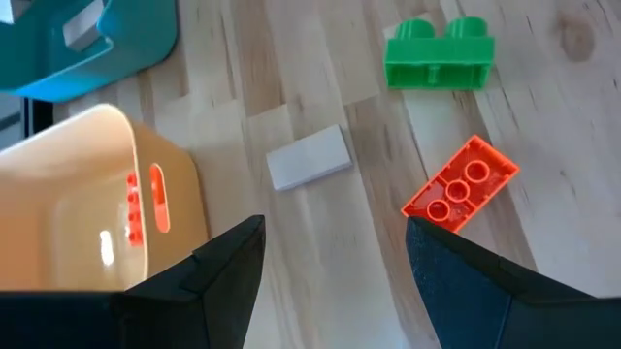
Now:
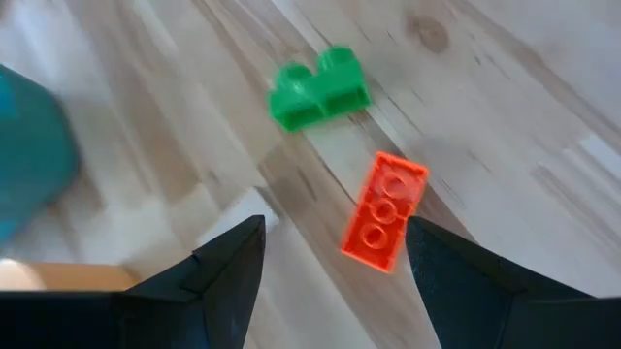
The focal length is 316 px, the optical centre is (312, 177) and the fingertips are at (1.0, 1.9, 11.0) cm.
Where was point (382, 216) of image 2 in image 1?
[453, 195]
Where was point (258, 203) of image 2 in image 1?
[337, 141]
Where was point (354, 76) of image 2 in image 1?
[481, 52]
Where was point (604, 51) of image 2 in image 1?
out of view
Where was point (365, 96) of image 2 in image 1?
[481, 78]
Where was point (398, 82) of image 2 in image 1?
[517, 78]
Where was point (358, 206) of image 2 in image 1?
[430, 177]
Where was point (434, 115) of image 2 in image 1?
[541, 122]
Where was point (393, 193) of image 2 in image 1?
[472, 178]
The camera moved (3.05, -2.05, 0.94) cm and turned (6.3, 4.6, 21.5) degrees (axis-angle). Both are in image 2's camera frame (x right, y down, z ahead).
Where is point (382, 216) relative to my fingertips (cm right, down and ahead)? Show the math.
In image 1: (453, 195)
Lens distortion: small
With the camera's turn undone = (453, 195) rotated by (-6.3, -4.6, -21.5) degrees = (428, 181)
Parallax in x = 428 - 382 = 46 px
Pixels from centre = 428 - 312 = 116 px
Depth = (focal length * move right - pixels from centre * move ahead) / parallax = (316 * 3.05 - 116 * 0.94) / 46 = (963.8 - 109.04) / 46 = 854.76 / 46 = 18.6 cm
Right of the camera = (x - centre x) * depth / focal length = (382 - 312) * 18.6 / 316 = 4.1 cm
Down from the camera = (y - centre y) * depth / focal length = (216 - 177) * 18.6 / 316 = 2.3 cm
Offset = (right, down, depth) - fingertips = (4.1, 2.3, 18.6) - (1.0, 1.9, 11.0) = (3.1, 0.4, 7.6) cm
If I closed now, would that point be between the fingertips? no
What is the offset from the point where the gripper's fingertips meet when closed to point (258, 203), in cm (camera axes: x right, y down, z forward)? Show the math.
In image 1: (337, 141)
Lens distortion: small
With the camera's turn undone = (337, 141) rotated by (-6.3, -4.6, -21.5) degrees = (304, 173)
Parallax in x = 304 - 258 = 46 px
Pixels from centre = 304 - 312 = -8 px
Depth = (focal length * move right - pixels from centre * move ahead) / parallax = (316 * 3.05 - (-8) * 0.94) / 46 = (963.8 - (-7.52)) / 46 = 971.32 / 46 = 21.1 cm
Right of the camera = (x - centre x) * depth / focal length = (258 - 312) * 21.1 / 316 = -3.6 cm
Down from the camera = (y - centre y) * depth / focal length = (203 - 177) * 21.1 / 316 = 1.7 cm
Offset = (right, down, depth) - fingertips = (-3.6, 1.7, 21.1) - (1.0, 1.9, 11.0) = (-4.6, -0.2, 10.1) cm
If I closed now, would that point be between the fingertips? no
